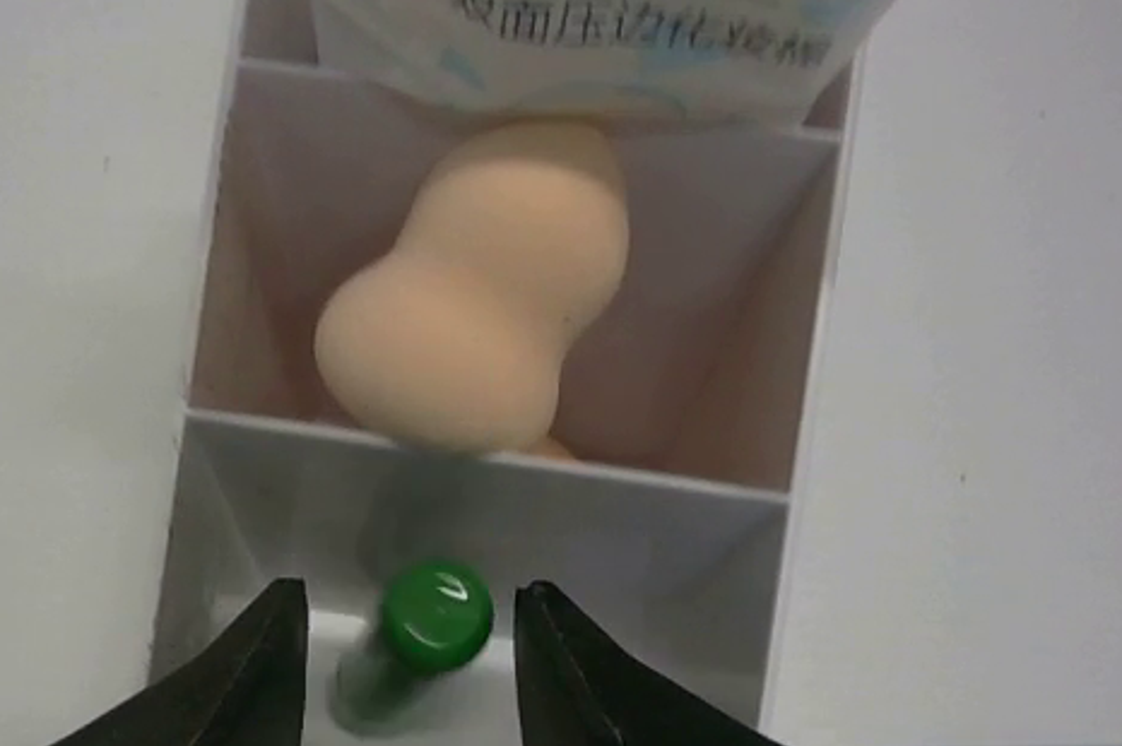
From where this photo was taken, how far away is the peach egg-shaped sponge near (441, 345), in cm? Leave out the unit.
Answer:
14
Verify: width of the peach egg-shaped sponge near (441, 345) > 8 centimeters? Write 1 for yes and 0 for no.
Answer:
0
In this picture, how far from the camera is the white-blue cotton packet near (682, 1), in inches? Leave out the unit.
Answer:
5
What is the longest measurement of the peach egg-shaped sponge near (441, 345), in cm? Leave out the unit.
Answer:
5
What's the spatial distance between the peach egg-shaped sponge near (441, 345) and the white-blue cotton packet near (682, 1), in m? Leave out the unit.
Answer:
0.05
